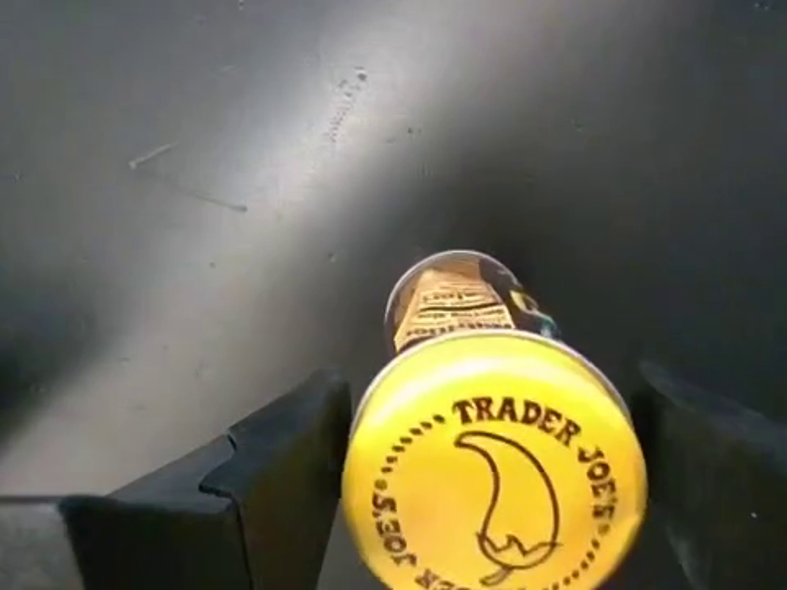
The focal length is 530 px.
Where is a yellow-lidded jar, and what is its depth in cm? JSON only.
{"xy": [495, 484], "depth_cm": 7.6}
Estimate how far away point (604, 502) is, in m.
0.077
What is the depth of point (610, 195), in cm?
17.3
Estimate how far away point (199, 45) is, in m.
0.159
